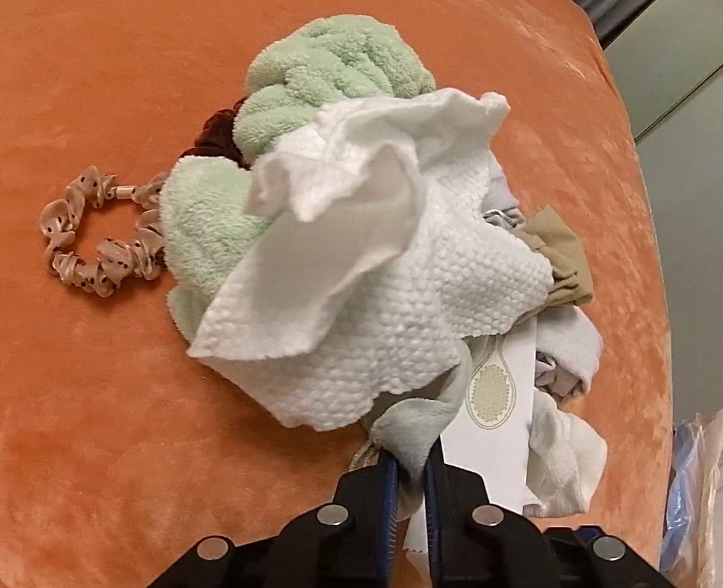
Quick one: depth of point <277, 100>?
A. 110.1 cm
B. 13.7 cm
C. 27.4 cm
D. 55.0 cm
B. 13.7 cm
Tell me the distance from the camera to point <121, 119>.
A. 19.2 cm
B. 10.6 cm
C. 35.0 cm
A. 19.2 cm
Farther one, point <466, 373> or point <357, 9>?
A. point <466, 373>
B. point <357, 9>
B. point <357, 9>
Estimate the camera's range to point <416, 315>.
A. 7.4 cm
B. 11.6 cm
B. 11.6 cm
How long would a straight line from point <357, 9> to point <83, 447> be?
A. 21.5 cm
B. 42.4 cm
C. 10.9 cm
B. 42.4 cm
Tell me how much more distant point <159, 271> is than point <83, 447>.
A. 7.1 cm
B. 4.0 cm
B. 4.0 cm
how far is it point <416, 315> to point <277, 100>
A. 36.9 cm
B. 9.7 cm
C. 19.0 cm
D. 71.6 cm
B. 9.7 cm
